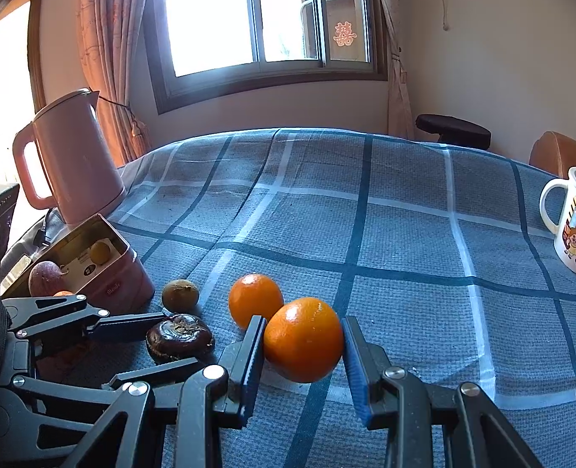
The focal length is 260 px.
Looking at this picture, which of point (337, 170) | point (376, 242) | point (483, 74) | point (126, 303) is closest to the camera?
point (126, 303)

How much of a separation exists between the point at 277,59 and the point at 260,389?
1.65 metres

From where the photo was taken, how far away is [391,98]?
1877 mm

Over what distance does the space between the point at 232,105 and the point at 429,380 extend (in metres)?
1.34

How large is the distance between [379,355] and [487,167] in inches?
11.69

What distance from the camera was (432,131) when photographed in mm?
1545

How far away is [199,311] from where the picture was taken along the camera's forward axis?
18.3 cm

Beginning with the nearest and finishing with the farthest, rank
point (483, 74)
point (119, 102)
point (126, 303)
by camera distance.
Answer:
point (126, 303) < point (119, 102) < point (483, 74)

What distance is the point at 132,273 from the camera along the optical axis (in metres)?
0.18

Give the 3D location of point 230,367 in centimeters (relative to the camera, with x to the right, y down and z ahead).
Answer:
(-2.1, 4.6, 8.0)

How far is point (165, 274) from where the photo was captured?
22.0cm

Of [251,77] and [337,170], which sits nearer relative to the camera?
[337,170]

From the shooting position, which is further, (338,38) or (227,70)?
(338,38)

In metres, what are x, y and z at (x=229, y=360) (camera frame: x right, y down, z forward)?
(-0.022, 0.046, 0.084)

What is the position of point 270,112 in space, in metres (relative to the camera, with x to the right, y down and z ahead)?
(-0.105, -0.682, 1.329)

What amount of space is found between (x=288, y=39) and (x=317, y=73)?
0.30 m

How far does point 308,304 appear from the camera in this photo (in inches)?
4.23

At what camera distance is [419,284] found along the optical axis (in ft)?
0.58

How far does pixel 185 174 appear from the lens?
0.36m

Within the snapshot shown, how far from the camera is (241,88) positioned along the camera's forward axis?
1.16 meters

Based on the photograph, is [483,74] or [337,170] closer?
[337,170]

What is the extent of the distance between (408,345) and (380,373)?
0.272 feet

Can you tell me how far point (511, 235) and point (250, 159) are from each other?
342 mm
